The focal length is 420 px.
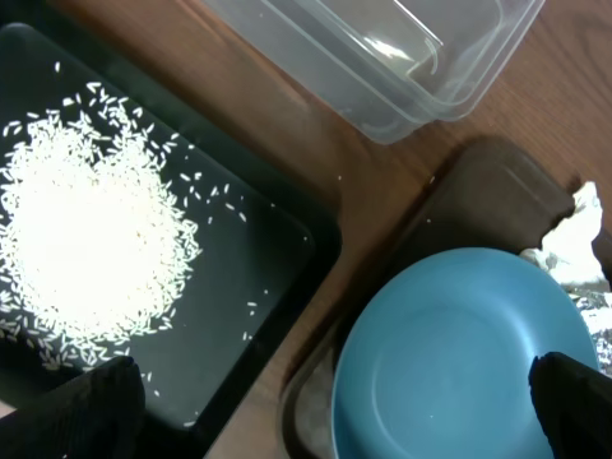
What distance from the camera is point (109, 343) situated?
0.267m

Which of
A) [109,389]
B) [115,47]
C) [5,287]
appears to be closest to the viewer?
[109,389]

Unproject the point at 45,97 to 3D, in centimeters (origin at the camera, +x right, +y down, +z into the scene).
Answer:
(-16.6, -8.4, 27.5)

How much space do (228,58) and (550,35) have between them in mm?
297

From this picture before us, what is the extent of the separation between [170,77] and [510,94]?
28.1 cm

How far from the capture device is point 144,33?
0.295 m

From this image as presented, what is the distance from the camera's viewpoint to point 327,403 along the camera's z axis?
29.0 cm

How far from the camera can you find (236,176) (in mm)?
293

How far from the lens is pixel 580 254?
0.324 m

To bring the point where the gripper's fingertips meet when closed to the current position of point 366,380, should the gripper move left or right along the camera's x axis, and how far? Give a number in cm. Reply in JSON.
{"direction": "right", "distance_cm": 3.7}

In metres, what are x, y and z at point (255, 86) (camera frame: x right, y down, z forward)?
(-0.036, -0.105, 0.306)

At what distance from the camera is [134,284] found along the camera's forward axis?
27.4cm

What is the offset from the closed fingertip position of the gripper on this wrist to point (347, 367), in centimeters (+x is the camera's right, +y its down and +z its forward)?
(2.3, 6.0, 18.5)

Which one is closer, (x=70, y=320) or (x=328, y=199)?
(x=70, y=320)

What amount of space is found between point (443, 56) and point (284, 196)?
7.16 inches

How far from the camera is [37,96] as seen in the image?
27.4 centimetres

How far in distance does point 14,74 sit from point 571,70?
0.447 meters

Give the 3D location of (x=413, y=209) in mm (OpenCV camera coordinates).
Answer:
(85, -15, 321)

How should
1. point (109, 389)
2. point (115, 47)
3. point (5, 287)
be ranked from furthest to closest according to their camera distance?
point (115, 47)
point (5, 287)
point (109, 389)

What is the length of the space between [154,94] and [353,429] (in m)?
0.263

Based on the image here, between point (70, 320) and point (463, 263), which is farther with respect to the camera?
point (463, 263)

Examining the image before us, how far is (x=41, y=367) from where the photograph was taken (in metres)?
0.259

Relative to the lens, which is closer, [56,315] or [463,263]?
[56,315]

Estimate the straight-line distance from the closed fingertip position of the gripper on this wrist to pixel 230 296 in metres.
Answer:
0.198

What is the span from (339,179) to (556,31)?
0.869 ft

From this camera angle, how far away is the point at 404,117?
257 millimetres

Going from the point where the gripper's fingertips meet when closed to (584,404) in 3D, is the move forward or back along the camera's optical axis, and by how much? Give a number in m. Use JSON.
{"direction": "back", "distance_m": 0.021}
